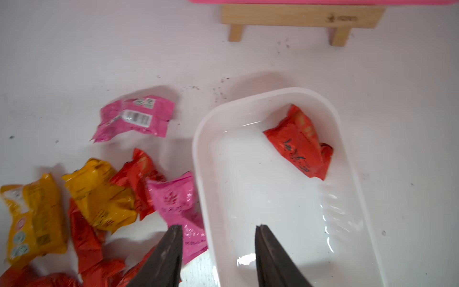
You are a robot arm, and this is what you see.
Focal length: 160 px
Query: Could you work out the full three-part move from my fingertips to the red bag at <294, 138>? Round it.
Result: 9 cm right; 0 cm up; 12 cm forward
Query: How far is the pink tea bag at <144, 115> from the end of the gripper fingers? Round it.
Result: 18 cm
